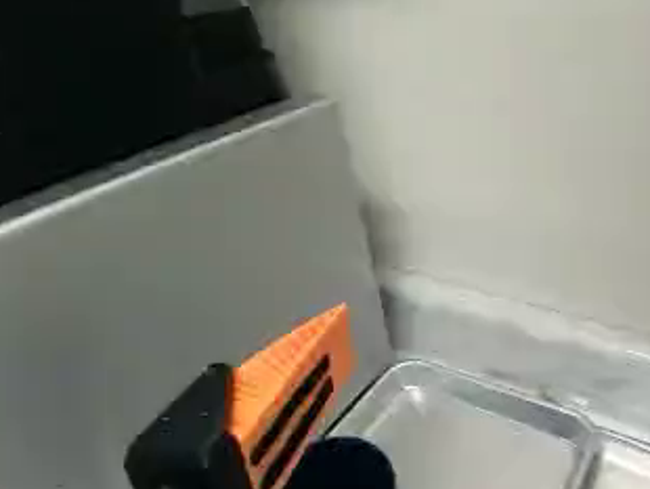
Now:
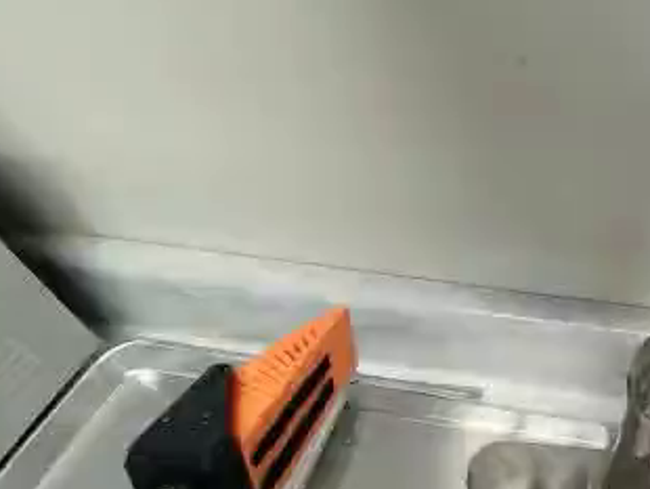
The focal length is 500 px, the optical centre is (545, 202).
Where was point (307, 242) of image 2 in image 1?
[580, 296]
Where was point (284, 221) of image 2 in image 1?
[568, 275]
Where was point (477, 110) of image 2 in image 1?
out of view
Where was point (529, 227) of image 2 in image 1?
out of view
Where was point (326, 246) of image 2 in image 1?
[595, 302]
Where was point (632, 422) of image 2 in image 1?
out of view
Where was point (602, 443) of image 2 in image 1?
out of view
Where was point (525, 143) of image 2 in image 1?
out of view
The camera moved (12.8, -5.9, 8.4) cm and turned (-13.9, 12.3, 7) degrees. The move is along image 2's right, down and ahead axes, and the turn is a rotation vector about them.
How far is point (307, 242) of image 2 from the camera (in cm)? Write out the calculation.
In image 1: (580, 296)
Lens distortion: small
Without the rotation = (580, 296) rotated by (13.9, -12.3, -7) degrees = (476, 175)
Shift in x = 476 - 307 = 169 px
Pixels from centre = 476 - 545 = -69 px
Depth = (focal length * move right - pixels from centre * move ahead) / shift = (500 * 12.8 - (-69) * 8.4) / 169 = (6400 - (-579.6)) / 169 = 6979.6 / 169 = 41.3 cm
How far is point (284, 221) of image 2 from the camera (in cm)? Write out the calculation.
In image 1: (568, 275)
Lens distortion: small
Without the rotation = (568, 275) rotated by (13.9, -12.3, -7) degrees = (461, 156)
Shift in x = 461 - 284 = 177 px
Pixels from centre = 461 - 545 = -84 px
Depth = (focal length * move right - pixels from centre * move ahead) / shift = (500 * 12.8 - (-84) * 8.4) / 177 = (6400 - (-705.6)) / 177 = 7105.6 / 177 = 40.1 cm
